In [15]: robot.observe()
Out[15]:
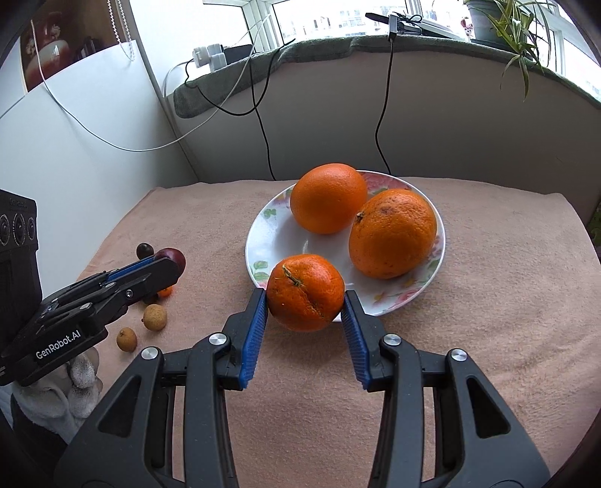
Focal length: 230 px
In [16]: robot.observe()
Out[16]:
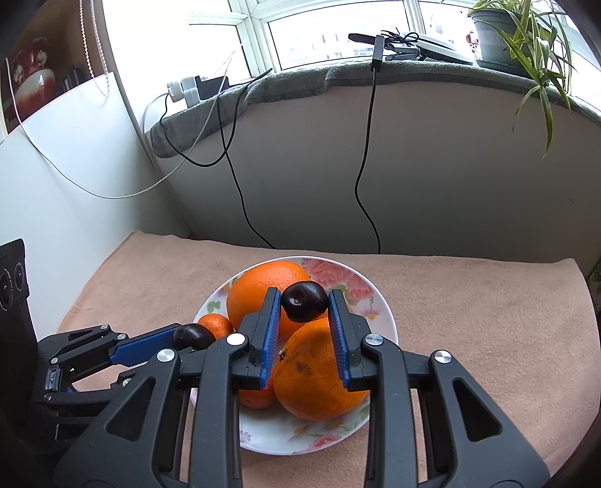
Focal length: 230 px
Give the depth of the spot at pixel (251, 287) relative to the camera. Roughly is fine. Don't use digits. Seven inches
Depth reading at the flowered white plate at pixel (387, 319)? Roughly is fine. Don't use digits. Six inches
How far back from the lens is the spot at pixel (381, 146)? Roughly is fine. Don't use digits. Eleven inches
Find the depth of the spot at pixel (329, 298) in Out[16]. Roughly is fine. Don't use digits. Five inches
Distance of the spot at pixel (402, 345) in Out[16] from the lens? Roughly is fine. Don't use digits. Seven inches
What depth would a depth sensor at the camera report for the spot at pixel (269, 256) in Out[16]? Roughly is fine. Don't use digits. Eleven inches
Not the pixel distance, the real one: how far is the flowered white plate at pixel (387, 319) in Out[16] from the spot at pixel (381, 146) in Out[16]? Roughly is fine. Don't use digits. Nine inches
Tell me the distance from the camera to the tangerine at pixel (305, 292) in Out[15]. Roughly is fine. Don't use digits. Four inches
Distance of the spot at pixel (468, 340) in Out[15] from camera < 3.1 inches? No
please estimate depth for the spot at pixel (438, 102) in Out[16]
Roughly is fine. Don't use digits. Nine inches
